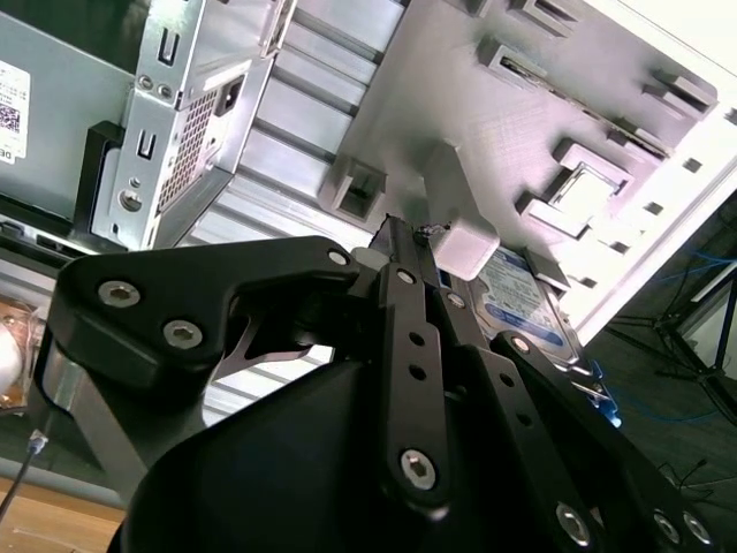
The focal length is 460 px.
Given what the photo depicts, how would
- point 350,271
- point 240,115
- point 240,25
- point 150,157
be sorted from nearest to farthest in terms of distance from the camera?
point 350,271, point 150,157, point 240,25, point 240,115

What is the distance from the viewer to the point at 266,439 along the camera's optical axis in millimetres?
65

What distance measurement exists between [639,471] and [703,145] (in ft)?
1.117

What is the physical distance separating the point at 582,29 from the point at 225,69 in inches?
9.07

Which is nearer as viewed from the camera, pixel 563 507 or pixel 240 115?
pixel 563 507

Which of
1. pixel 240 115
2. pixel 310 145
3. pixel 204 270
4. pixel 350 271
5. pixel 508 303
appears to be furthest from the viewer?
pixel 310 145

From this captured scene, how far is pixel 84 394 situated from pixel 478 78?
30.9cm

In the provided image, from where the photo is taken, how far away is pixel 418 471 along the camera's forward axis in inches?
2.58

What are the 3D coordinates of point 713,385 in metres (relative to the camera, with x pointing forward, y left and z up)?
(1.061, -0.816, -0.263)

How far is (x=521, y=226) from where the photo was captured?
1.202 feet

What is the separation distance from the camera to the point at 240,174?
36.0 cm

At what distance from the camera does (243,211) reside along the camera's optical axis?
377 millimetres

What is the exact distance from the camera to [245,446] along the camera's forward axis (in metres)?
0.063

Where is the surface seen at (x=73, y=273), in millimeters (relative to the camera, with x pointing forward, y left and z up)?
(73, 48, 0)

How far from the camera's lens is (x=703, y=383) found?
1086 millimetres

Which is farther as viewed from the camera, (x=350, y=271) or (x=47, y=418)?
(x=350, y=271)

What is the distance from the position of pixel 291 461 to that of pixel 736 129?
40.4cm

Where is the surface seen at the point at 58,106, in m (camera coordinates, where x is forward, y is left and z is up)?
(0.181, 0.124, 0.067)

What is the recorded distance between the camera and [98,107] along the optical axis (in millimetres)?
181

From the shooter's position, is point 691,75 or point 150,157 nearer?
point 150,157

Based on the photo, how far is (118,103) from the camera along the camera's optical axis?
17.9cm

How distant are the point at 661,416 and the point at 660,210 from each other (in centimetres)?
159.2

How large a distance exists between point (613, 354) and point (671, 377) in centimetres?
22.0
